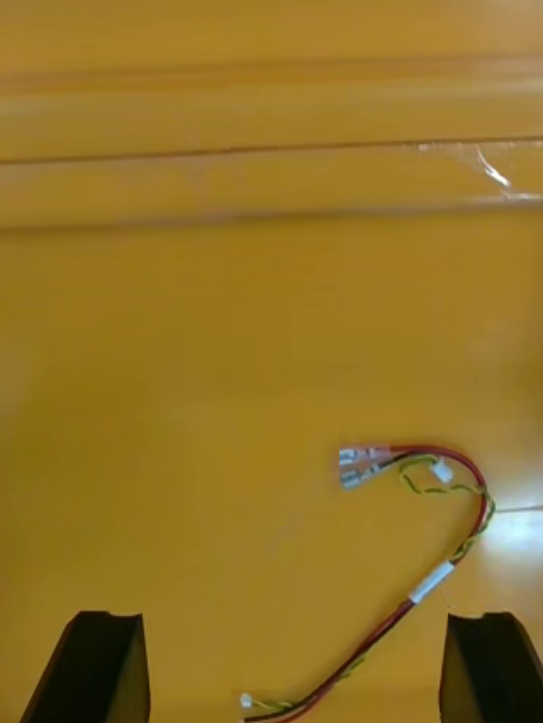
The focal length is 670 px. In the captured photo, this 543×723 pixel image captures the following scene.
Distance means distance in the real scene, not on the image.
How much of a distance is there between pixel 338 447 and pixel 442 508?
0.052 m

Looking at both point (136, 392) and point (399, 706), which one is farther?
point (399, 706)

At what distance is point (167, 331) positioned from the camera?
0.241 m

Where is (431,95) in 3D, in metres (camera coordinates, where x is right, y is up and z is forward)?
(0.038, 0.062, 0.152)

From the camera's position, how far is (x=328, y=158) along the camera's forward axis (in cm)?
15.6

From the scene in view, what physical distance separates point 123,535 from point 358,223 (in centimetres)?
15.5

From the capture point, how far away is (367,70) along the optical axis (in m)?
0.202

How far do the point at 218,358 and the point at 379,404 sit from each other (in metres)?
0.063

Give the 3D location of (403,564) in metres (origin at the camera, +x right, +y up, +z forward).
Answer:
(0.055, -0.084, 0.285)

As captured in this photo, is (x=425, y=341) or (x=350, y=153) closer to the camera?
(x=350, y=153)

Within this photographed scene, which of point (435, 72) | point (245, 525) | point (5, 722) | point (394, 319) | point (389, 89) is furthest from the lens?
point (5, 722)

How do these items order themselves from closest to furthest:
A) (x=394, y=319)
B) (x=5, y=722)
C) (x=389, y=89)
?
1. (x=389, y=89)
2. (x=394, y=319)
3. (x=5, y=722)

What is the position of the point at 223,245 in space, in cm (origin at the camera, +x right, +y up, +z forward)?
(-1.7, 4.0, 22.9)

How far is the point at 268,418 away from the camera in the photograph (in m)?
0.256

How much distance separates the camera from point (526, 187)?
0.158 meters

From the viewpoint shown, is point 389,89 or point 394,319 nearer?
point 389,89

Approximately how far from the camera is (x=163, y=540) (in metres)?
0.277

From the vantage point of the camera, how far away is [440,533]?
279 millimetres

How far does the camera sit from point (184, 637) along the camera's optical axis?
297 mm

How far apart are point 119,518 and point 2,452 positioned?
5.2cm

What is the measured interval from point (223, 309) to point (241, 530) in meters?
0.094

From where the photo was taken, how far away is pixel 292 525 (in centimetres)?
27.6

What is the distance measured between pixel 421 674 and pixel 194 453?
15.1cm
